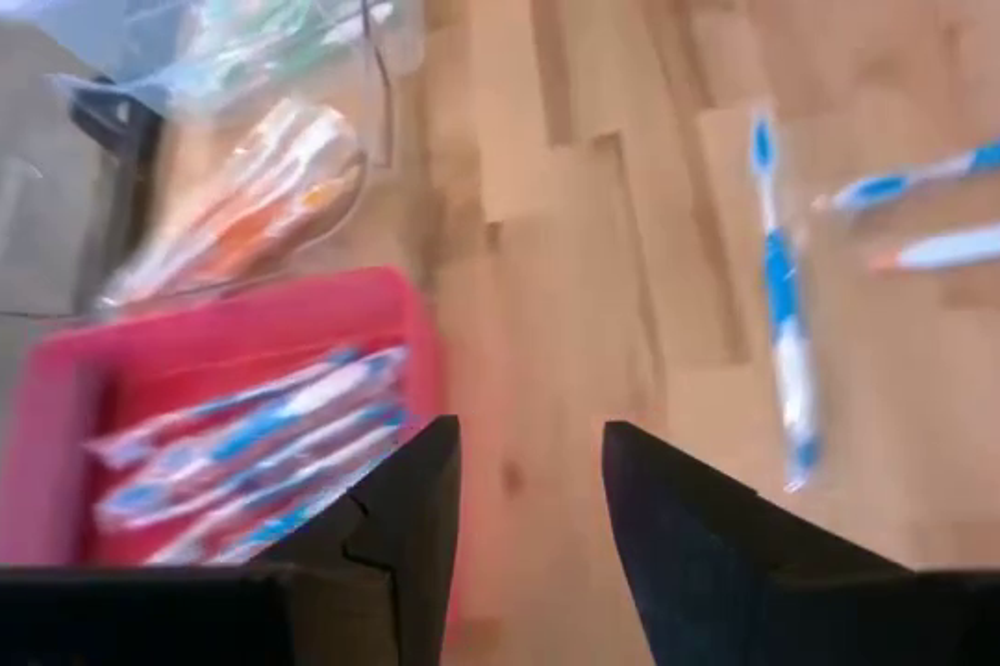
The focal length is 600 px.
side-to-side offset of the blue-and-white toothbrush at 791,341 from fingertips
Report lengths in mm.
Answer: 141 mm to the right
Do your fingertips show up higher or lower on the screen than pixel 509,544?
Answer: higher
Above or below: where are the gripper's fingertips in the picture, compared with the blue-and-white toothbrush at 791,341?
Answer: below
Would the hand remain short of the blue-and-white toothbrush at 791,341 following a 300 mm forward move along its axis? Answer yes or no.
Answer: no
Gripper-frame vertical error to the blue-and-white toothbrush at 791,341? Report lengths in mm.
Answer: 44 mm down
